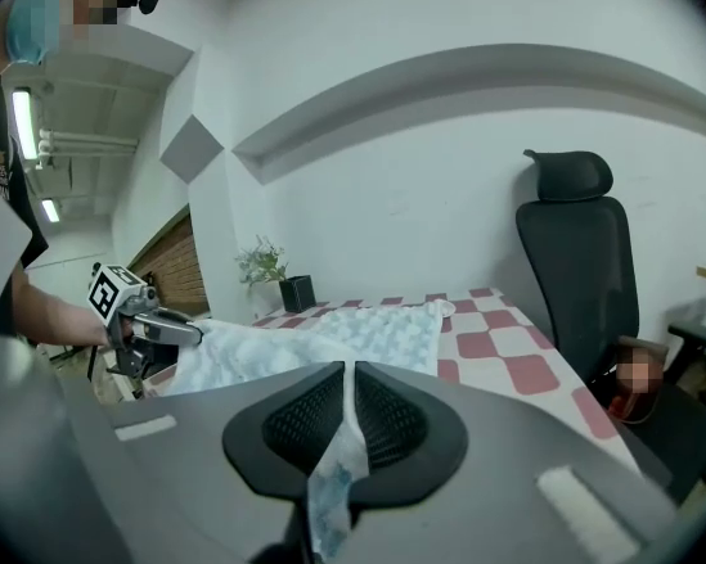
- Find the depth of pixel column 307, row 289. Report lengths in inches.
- 27.8 inches
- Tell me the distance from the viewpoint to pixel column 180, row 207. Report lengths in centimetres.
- 97.7 centimetres
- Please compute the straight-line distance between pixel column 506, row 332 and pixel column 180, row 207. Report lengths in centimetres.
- 169.7 centimetres
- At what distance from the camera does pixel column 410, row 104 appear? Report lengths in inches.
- 20.0 inches
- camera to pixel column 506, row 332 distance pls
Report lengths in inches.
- 12.2 inches
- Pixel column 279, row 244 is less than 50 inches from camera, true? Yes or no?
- yes
